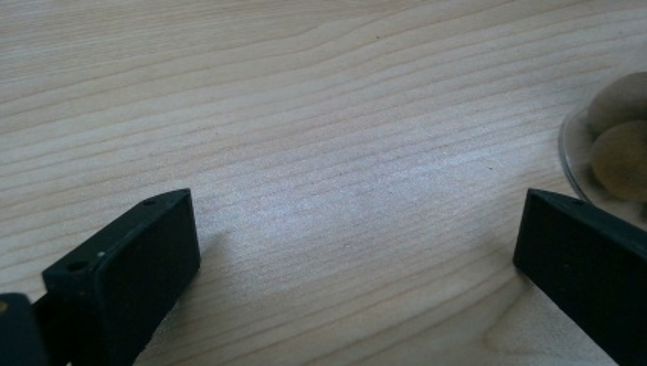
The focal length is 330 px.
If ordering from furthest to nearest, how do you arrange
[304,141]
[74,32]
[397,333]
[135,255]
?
[74,32] > [304,141] > [397,333] > [135,255]

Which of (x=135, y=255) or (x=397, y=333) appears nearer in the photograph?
(x=135, y=255)

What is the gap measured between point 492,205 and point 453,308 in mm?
36

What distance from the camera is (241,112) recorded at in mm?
121

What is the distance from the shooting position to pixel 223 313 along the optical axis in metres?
0.092

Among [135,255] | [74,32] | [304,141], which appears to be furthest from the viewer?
[74,32]

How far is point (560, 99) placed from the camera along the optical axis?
0.407 feet

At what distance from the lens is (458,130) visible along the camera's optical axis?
0.387ft

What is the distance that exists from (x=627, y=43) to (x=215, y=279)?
18.3cm

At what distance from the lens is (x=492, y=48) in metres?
0.136

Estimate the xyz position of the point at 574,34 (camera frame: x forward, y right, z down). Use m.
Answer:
(0.139, 0.106, -0.063)

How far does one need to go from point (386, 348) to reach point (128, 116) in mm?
116

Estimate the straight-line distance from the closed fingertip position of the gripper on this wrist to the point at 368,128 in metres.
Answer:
0.028

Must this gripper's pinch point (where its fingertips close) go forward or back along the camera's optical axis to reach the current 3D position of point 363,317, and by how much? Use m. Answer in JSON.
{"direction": "back", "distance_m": 0.022}

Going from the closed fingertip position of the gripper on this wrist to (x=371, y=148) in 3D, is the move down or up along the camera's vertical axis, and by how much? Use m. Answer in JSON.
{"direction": "up", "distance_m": 0.019}

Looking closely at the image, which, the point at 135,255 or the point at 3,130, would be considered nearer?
the point at 135,255

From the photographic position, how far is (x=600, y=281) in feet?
0.211

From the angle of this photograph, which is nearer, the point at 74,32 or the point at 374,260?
the point at 374,260

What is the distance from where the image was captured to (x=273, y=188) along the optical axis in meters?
0.108

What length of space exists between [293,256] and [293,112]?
5.3 centimetres

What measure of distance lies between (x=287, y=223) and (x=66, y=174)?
77 millimetres

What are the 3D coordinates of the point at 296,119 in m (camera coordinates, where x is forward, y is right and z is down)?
(0.120, -0.010, -0.023)

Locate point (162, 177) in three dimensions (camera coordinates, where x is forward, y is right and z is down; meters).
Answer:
(0.110, -0.053, -0.002)

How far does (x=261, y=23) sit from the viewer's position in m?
0.142

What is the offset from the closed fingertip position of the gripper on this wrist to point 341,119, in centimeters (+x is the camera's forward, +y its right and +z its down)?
(0.6, -0.3, -3.0)

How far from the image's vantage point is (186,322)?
0.091 metres

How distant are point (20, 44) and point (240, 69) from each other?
9.3 centimetres
